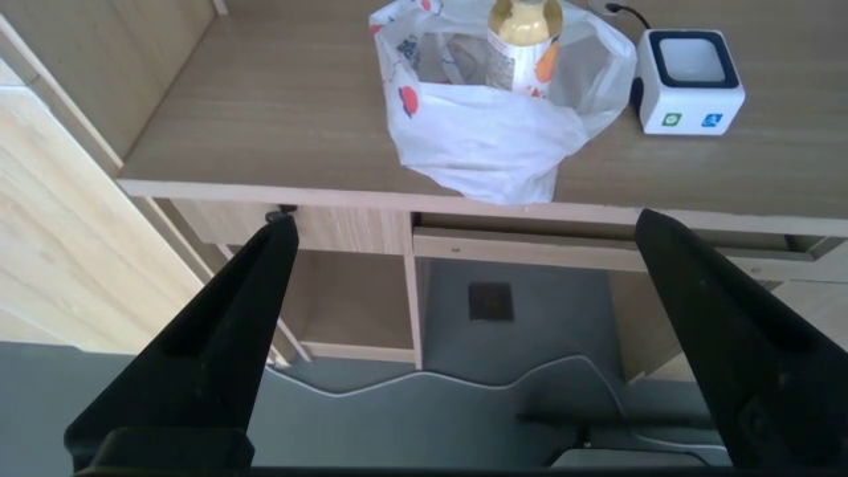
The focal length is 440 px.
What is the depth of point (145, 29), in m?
0.51
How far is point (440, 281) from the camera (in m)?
1.20
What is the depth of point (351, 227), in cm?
54.1
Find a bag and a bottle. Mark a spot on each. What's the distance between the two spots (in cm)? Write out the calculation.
Bag: at (486, 138), depth ≈ 40.6 cm
Bottle: at (525, 20), depth ≈ 39.1 cm
Difference across the image ≈ 10.7 cm
Depth difference = 40.6 − 39.1 = 1.5 cm
Distance = √(difference across the image² + depth difference²) = √(10.7² + 1.5²) = 10.8 cm
